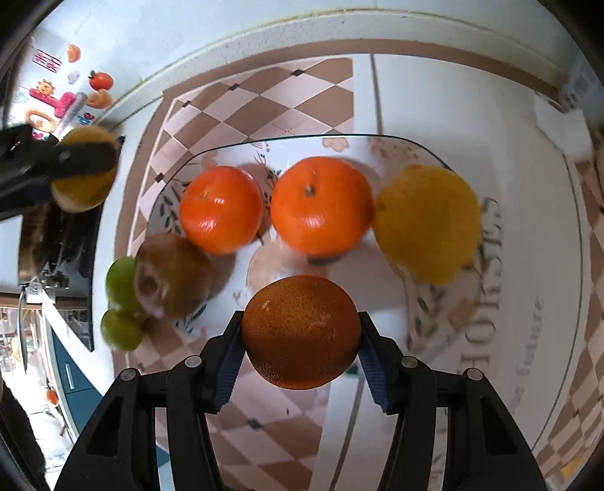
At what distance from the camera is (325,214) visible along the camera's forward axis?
0.384 feet

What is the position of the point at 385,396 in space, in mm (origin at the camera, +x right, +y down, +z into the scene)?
(28, 46, 63)

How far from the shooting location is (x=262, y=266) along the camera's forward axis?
17.4cm

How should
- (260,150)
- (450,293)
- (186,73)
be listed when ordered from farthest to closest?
(186,73) → (260,150) → (450,293)

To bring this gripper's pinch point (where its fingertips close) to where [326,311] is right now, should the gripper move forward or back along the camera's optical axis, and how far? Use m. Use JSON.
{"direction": "back", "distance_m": 0.042}

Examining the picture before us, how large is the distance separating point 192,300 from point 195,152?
17.4 centimetres

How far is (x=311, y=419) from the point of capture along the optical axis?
156mm

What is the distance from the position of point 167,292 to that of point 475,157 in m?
0.253

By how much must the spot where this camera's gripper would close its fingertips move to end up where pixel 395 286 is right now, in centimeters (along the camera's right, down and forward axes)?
(6.2, -1.7, 1.5)

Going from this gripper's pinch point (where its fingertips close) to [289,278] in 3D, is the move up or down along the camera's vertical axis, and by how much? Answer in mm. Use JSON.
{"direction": "up", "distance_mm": 27}

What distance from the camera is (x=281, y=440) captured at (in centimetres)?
16.0

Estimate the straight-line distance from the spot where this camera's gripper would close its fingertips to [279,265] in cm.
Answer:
5.3

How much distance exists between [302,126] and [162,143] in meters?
0.200

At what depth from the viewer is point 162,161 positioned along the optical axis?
0.241 meters

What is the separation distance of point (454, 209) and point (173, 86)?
0.415 metres

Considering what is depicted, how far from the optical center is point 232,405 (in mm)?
177

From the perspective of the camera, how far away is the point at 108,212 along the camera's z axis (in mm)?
277

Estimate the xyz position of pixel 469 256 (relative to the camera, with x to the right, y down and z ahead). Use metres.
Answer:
(0.087, 0.000, 0.097)

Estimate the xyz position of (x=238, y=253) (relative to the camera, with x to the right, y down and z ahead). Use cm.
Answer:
(-5.0, -0.2, 18.2)

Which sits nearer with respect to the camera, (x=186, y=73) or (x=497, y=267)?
(x=497, y=267)

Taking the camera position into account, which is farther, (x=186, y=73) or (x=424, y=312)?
(x=186, y=73)

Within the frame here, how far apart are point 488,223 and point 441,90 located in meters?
0.137

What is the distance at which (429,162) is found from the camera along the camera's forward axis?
12.7 centimetres

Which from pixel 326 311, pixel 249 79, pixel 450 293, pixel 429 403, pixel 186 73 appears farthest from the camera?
pixel 186 73

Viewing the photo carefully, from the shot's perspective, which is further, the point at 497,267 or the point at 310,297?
the point at 497,267

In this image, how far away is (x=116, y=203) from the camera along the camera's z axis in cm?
27.0

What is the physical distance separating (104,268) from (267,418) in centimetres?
31.2
